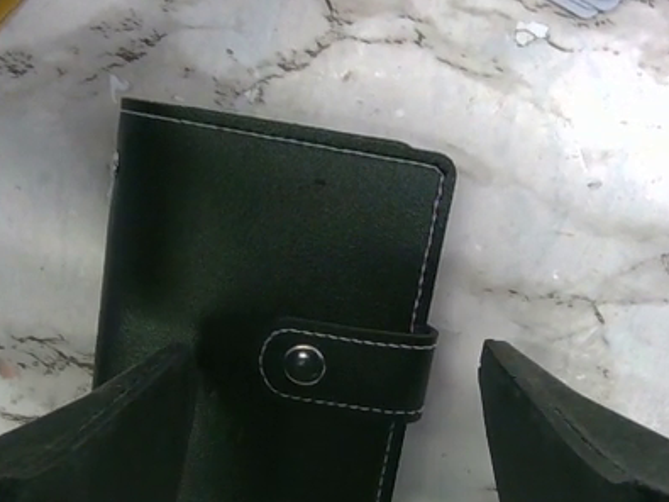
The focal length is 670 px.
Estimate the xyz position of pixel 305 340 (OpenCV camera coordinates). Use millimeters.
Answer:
(-7, 21, 153)

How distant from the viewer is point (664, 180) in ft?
0.503

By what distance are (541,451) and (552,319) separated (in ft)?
0.239

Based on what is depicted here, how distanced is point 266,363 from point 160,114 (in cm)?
6.2

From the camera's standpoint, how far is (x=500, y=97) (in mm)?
156

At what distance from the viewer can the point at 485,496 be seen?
0.170 m

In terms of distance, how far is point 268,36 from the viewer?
16.3 cm

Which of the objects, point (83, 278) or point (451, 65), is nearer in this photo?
point (451, 65)

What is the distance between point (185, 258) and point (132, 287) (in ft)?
0.051

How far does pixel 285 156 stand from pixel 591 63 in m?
0.074

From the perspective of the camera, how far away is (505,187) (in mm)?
159

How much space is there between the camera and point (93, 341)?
181 mm

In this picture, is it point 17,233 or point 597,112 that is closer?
point 597,112

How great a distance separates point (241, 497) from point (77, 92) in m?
0.109

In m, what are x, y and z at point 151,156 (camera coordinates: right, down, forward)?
(-0.042, -0.021, 0.155)

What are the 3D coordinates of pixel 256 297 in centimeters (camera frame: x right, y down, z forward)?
(-1.8, 1.1, 15.5)

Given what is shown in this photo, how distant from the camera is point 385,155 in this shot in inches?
5.82

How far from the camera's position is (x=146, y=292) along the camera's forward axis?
160mm

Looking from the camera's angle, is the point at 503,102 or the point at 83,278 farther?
the point at 83,278

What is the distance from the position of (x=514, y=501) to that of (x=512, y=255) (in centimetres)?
6.7

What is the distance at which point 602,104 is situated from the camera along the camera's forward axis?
0.502 ft
